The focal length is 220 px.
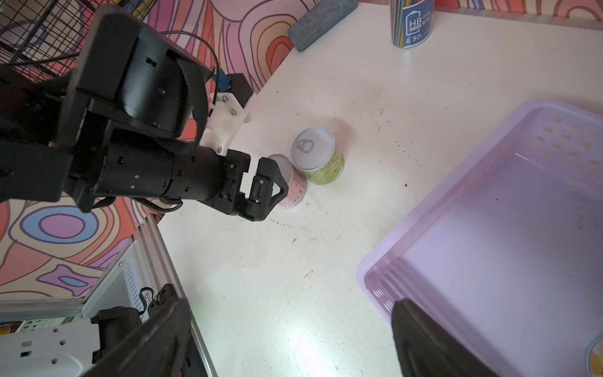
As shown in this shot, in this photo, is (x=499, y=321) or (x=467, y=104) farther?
(x=467, y=104)

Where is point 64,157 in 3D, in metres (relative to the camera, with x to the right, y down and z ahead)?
(-0.143, -0.017, 0.126)

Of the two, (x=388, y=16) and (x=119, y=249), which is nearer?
(x=388, y=16)

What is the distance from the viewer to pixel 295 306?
0.338m

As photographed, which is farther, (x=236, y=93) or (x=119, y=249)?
(x=119, y=249)

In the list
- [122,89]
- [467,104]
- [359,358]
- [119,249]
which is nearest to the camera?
[122,89]

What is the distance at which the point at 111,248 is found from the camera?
0.559 m

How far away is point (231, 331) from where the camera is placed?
367 mm

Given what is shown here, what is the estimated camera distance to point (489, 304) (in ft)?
0.828

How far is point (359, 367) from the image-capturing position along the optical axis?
28.0cm

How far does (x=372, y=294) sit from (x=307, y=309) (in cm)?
13.7

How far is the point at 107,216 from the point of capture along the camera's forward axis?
512 millimetres

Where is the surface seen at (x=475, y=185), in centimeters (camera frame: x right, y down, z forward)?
(23.0, -0.3, 29.5)

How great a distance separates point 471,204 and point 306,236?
9.24 inches

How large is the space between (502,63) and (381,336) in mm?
409

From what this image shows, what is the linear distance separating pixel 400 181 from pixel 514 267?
0.155 meters

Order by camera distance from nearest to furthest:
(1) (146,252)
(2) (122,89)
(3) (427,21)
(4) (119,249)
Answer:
1. (2) (122,89)
2. (3) (427,21)
3. (1) (146,252)
4. (4) (119,249)

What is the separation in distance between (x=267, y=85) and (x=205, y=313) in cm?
50.0

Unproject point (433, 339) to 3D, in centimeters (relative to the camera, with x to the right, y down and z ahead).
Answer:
(4.3, 4.6, 7.3)

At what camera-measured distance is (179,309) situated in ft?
0.291

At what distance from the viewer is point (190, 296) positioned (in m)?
0.429

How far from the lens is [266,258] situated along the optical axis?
1.269 feet

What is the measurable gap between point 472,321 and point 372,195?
0.180 metres
